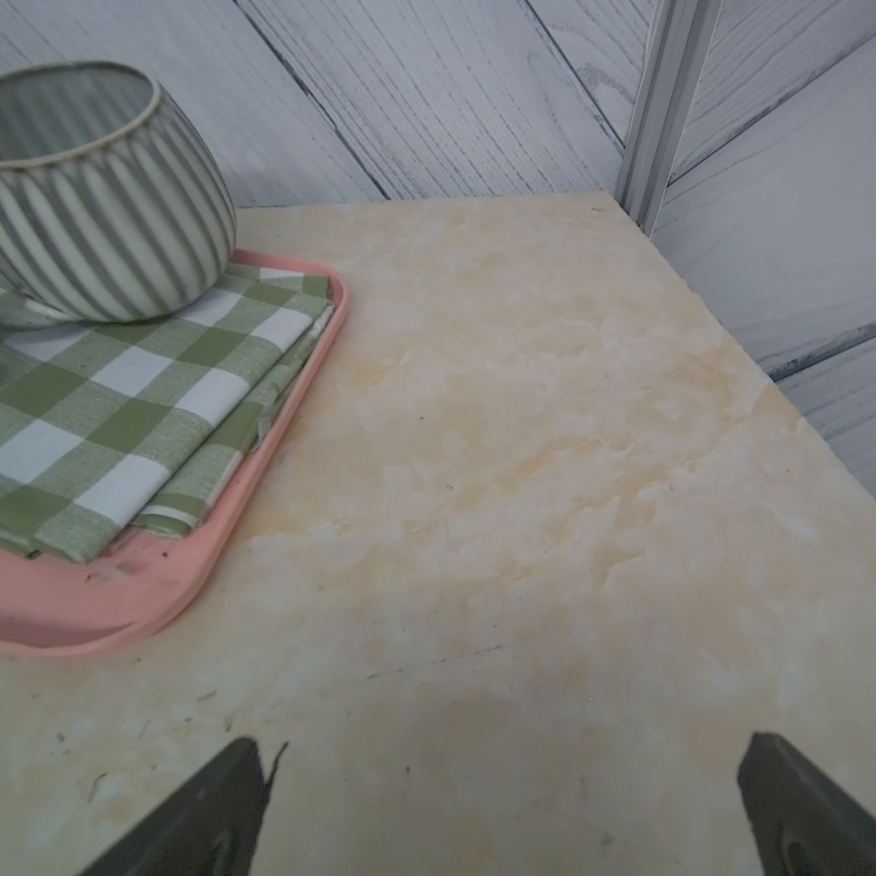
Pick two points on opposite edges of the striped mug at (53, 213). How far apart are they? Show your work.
Real size ≈ 12.9 cm
Opposite edges: (41, 65), (63, 322)
Size in the image = √((63 - 41)² + (322 - 65)²) = 258 px
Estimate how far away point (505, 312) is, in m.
0.327
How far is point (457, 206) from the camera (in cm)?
37.7
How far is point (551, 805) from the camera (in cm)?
17.1
